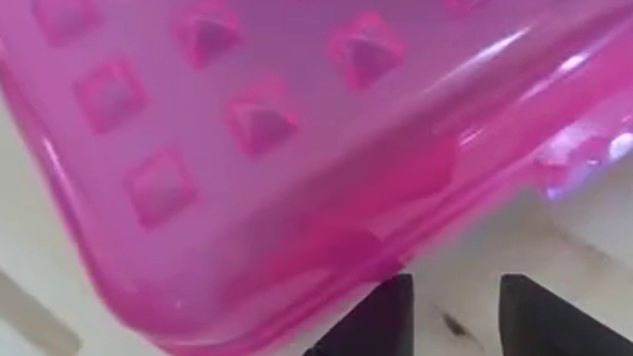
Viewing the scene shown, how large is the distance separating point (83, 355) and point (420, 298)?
0.088m

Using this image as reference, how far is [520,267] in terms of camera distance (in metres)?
0.135

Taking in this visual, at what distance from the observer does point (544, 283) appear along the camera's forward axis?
0.133 metres

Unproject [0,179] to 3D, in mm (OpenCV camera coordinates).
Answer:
(-87, 1, 179)

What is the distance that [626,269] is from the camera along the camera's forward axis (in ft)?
0.423

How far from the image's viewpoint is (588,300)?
0.130 m

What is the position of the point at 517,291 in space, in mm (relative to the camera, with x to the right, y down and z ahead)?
(33, 19, 94)

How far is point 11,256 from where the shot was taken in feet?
0.566

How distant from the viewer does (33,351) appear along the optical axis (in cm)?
16.4

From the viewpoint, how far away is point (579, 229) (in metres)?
0.134

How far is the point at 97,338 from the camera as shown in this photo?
0.525 feet

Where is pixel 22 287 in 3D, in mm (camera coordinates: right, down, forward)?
(-77, 29, 169)

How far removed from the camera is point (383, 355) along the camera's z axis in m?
0.072
